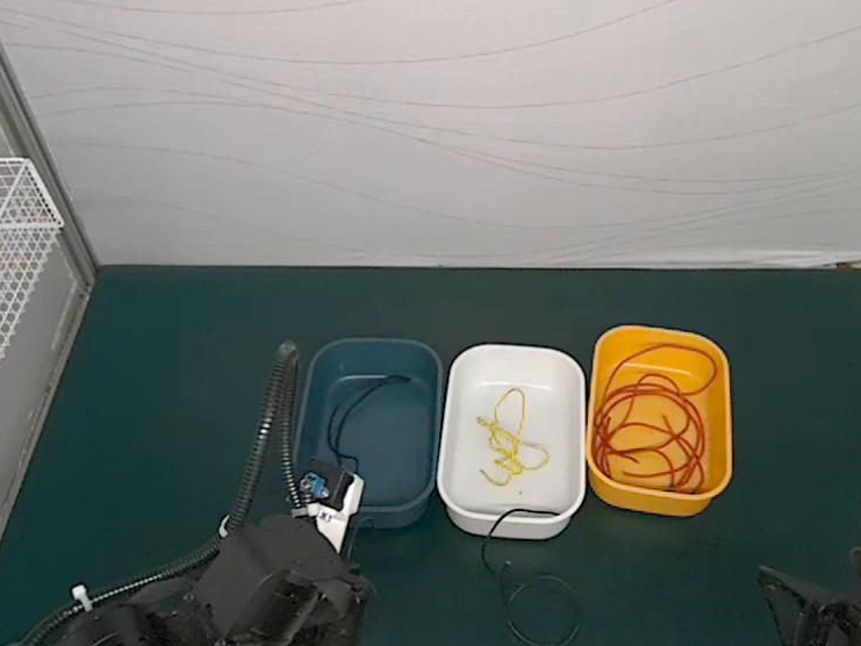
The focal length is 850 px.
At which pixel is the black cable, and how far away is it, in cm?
(393, 375), 110.0 cm
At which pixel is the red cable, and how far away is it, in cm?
(648, 422), 106.8 cm
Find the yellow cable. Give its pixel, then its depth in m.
(506, 429), 1.019 m
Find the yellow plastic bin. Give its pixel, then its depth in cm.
(660, 397), 109.8 cm
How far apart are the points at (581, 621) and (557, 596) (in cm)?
3.5
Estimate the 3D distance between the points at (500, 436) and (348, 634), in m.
0.427
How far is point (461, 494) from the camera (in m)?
1.000
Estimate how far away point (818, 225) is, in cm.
122.1
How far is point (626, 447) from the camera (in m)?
1.026
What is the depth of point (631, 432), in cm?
104.3
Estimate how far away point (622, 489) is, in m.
0.946
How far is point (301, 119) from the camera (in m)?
1.079
